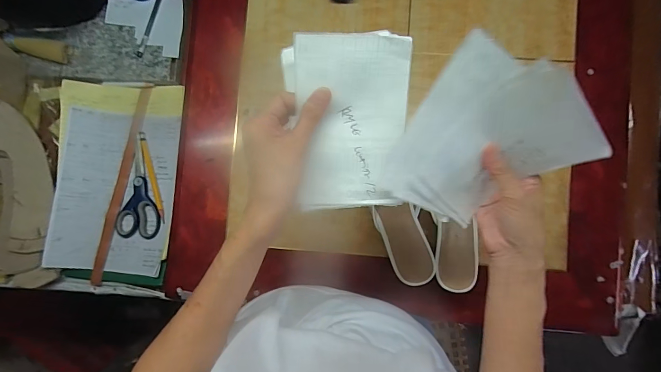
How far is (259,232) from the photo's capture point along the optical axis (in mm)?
280

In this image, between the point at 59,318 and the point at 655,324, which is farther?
the point at 655,324

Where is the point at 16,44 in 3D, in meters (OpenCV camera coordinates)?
(-0.600, -0.270, 0.651)

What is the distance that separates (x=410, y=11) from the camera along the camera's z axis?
2.050ft

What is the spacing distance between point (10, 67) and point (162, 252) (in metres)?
0.47

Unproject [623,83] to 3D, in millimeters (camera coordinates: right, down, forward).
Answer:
(519, -182, 604)

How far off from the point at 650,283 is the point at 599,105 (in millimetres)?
331

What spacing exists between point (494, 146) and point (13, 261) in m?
0.80

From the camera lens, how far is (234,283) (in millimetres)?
287

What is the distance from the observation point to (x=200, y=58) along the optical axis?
62.8 centimetres

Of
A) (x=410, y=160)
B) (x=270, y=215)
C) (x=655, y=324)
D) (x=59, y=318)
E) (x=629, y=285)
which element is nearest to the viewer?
(x=270, y=215)

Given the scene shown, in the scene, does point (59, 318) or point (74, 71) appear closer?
point (74, 71)

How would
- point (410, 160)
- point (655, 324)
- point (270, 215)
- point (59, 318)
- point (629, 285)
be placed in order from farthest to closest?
point (655, 324) → point (59, 318) → point (629, 285) → point (410, 160) → point (270, 215)

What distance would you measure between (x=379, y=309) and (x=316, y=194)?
201mm

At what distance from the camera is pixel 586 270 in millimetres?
575

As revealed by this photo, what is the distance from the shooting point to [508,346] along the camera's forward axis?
12.43 inches

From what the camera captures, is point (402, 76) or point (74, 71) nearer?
point (402, 76)

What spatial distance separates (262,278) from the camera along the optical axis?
0.56m

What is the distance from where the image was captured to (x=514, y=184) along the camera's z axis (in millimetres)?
332

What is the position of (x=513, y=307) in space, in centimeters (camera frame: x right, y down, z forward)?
(17.1, 11.3, 31.8)

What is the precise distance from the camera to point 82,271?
0.62 metres

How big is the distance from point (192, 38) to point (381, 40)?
1.602 feet

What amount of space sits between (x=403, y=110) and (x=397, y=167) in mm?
52
